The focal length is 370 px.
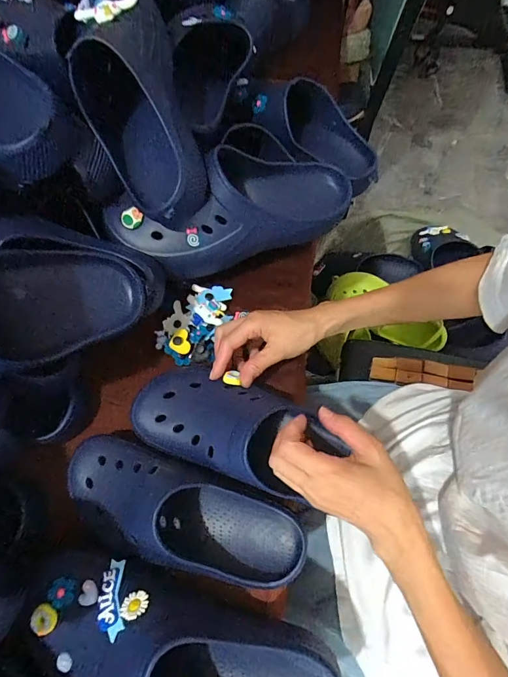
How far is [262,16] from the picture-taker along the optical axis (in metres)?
0.659

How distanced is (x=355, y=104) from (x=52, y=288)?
35.62 inches

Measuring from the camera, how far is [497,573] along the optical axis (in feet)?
0.872

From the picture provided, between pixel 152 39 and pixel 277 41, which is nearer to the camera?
pixel 152 39

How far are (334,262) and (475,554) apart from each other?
0.818m

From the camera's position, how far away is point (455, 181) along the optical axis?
138.5 centimetres

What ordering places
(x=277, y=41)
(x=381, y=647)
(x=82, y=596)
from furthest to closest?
1. (x=277, y=41)
2. (x=381, y=647)
3. (x=82, y=596)

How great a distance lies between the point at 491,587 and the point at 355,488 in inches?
4.48

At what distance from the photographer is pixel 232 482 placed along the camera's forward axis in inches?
14.49

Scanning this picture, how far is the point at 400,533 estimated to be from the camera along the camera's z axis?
29.4 cm

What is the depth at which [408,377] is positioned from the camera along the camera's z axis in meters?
0.645

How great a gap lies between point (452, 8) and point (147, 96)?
1703 mm

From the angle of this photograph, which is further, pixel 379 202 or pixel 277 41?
pixel 379 202

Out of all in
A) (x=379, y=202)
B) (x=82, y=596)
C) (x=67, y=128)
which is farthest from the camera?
(x=379, y=202)

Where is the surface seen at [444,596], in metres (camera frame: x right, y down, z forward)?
(0.145, 0.197, 0.278)

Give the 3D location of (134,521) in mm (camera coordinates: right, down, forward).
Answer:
(-117, 179, 349)

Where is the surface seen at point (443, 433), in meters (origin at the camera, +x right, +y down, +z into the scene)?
(0.224, 0.113, 0.437)

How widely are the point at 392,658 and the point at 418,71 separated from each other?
1.921 m

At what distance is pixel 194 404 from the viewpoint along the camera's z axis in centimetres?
38.9

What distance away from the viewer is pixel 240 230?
438mm

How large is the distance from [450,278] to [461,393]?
185 millimetres

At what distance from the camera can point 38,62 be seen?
0.442 meters

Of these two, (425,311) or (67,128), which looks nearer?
(67,128)
